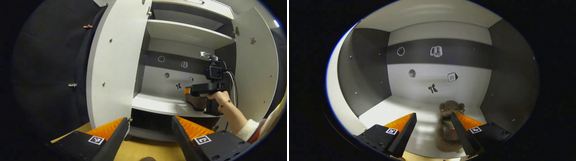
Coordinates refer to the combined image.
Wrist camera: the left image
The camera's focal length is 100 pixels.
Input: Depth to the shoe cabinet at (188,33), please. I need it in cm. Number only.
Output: 40.4
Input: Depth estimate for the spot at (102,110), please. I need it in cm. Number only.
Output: 19.9
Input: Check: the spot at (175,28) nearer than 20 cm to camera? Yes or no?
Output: No
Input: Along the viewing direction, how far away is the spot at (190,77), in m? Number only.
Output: 0.583
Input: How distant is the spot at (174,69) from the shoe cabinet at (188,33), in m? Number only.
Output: 0.287
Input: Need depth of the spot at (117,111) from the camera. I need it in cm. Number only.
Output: 28.1
